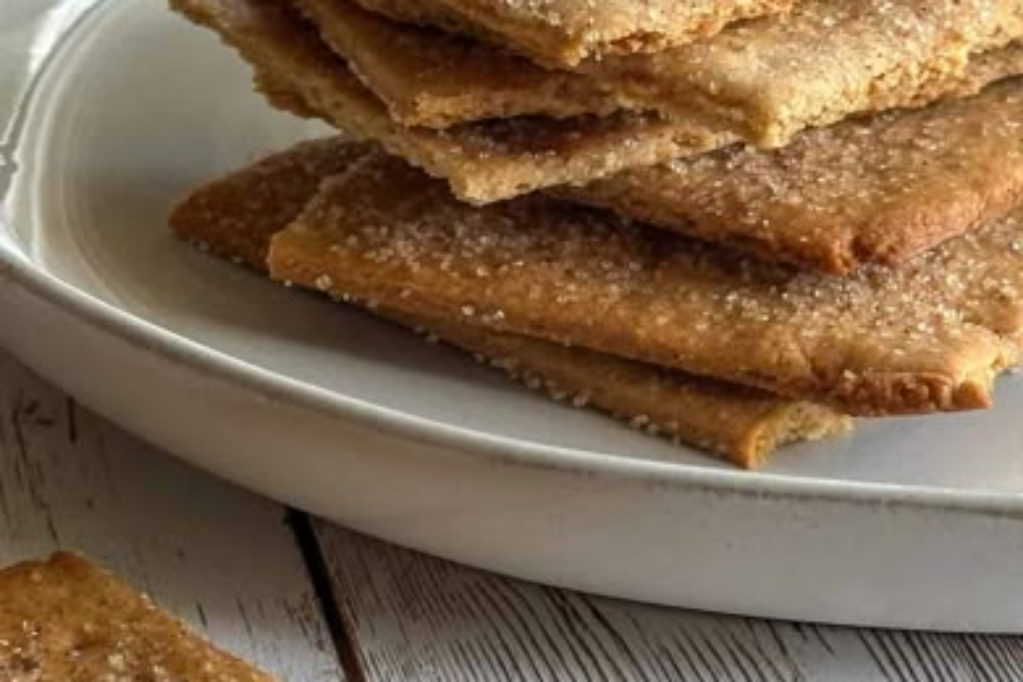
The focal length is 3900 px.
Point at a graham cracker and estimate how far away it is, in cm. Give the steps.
Position in the image: (523, 358)
Edges: (198, 190), (843, 431)
Size in the image = √((843 − 198)² + (431 − 190)²) = 689 px
True size ≈ 6.4 cm
Depth = focal length × true size ÷ size in the image = 3900 × 6.4 ÷ 689 = 36.2 cm
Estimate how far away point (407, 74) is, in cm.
36.5
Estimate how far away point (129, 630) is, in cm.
33.8
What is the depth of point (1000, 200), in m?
0.37
